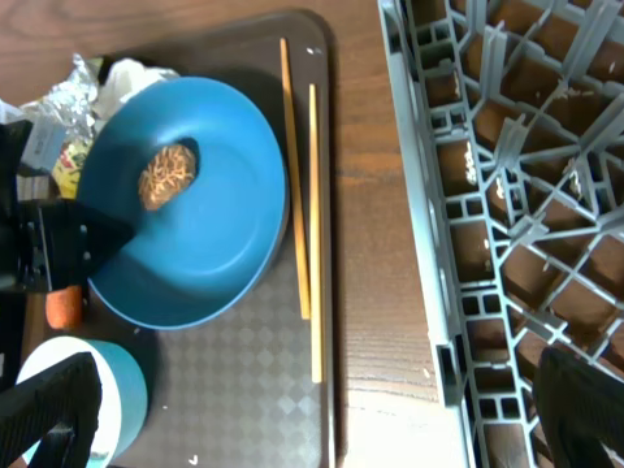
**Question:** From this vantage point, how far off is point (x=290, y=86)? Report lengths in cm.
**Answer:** 35.9 cm from the camera.

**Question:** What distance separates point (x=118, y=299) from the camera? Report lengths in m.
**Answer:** Estimated at 0.347 m.

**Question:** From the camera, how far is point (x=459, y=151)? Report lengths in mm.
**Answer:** Point (x=459, y=151) sits about 304 mm away.

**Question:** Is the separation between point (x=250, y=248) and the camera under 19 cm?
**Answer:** No.

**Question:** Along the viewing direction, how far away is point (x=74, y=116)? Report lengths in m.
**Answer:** About 0.417 m.

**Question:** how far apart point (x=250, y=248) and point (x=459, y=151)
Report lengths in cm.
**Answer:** It's about 18.1 cm.

